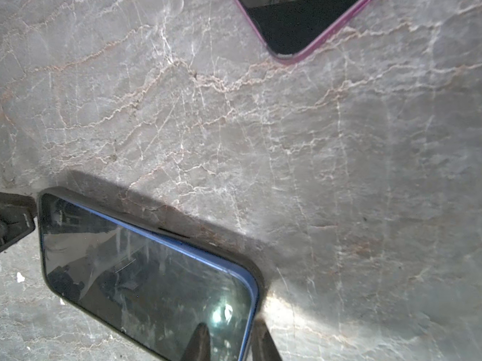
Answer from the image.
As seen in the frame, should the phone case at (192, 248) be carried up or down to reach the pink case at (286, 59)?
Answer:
up
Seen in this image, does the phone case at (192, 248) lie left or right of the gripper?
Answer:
left
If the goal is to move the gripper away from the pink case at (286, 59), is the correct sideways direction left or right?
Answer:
left
